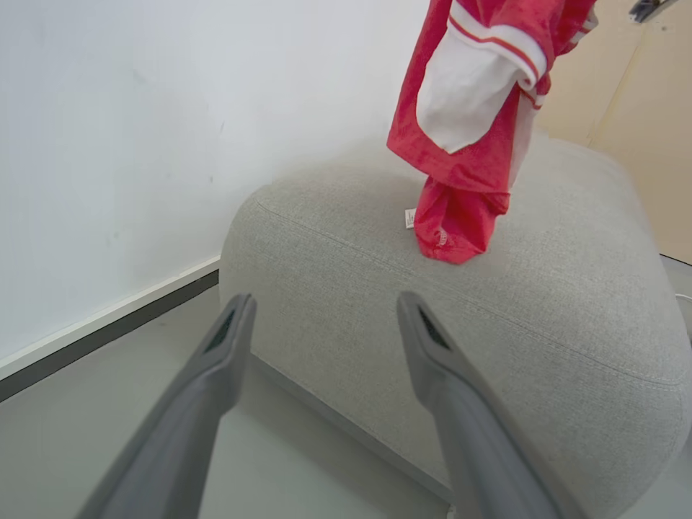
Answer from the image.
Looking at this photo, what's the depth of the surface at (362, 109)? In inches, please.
approx. 41.2 inches

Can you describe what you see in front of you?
Between my two grey gripper fingers I see a rounded grey upholstered seat against a white wall, with a red and white piece of fabric hanging down onto it.

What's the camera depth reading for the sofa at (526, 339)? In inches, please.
approx. 12.9 inches

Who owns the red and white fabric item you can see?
I can't tell who owns it from this picture.

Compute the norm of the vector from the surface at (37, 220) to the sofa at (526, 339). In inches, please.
approx. 23.6 inches

